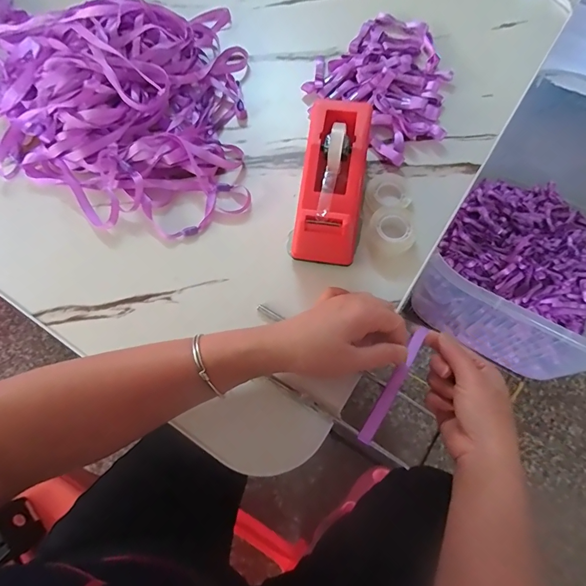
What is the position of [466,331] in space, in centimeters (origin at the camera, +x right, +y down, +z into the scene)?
(31.4, 6.9, 69.5)

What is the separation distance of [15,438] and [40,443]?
0.015 meters

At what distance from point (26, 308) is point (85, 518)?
0.262m

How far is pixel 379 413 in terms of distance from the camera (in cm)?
32.3

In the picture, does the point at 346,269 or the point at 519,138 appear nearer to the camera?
the point at 346,269

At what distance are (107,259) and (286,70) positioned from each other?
32.8cm

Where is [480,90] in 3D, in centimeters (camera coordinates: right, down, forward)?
(23.0, -24.9, 47.1)

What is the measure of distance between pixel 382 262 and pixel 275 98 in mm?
258

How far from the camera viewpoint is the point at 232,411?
0.340 metres

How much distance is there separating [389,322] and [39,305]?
337 mm

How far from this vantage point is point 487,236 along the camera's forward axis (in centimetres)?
75.6

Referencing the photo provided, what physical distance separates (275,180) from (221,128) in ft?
0.324

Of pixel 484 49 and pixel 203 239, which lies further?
pixel 484 49

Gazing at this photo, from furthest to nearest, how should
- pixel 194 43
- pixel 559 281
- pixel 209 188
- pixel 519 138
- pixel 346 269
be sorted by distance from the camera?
pixel 519 138
pixel 559 281
pixel 194 43
pixel 209 188
pixel 346 269

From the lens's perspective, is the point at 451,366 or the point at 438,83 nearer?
the point at 451,366

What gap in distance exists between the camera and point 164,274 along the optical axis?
0.384 m

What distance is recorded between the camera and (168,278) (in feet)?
1.256

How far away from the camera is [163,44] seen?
45.6 cm

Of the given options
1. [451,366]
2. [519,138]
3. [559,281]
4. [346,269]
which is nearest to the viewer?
[451,366]

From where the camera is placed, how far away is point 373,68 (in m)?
0.466

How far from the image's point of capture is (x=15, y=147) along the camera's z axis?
447 mm

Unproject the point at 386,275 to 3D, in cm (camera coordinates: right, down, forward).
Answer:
(9.3, -1.7, 37.9)

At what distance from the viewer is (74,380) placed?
25.9 cm
